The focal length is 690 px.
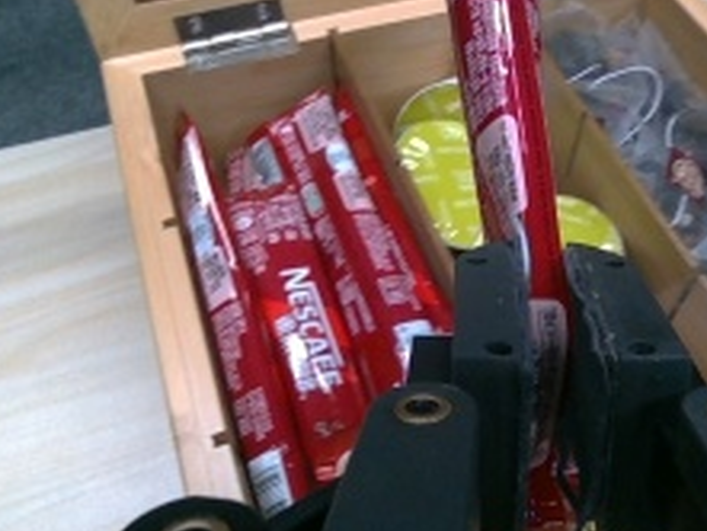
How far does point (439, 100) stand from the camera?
0.874 ft

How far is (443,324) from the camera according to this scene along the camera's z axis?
193 millimetres

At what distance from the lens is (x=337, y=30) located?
26.0 centimetres

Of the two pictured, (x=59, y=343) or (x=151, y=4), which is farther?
(x=59, y=343)

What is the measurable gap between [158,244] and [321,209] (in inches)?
1.90

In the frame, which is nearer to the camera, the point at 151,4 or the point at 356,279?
the point at 356,279

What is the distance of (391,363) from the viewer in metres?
0.18

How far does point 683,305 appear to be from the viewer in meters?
0.20

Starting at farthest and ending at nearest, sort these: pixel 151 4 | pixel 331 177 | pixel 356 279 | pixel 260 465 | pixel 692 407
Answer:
pixel 151 4, pixel 331 177, pixel 356 279, pixel 260 465, pixel 692 407

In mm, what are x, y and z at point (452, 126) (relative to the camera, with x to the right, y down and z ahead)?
(38, -53, 263)

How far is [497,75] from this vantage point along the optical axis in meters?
0.12

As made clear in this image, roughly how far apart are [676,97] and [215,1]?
17.2cm

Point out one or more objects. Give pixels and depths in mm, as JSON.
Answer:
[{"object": "red coffee stick", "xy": [491, 78], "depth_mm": 116}]

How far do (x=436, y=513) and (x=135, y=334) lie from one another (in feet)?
0.79

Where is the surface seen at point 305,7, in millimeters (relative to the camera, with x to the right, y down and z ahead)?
(-17, -95, 262)

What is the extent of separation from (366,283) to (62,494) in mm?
129

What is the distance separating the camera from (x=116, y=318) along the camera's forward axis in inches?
11.17

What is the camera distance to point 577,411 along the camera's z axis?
8.6 cm
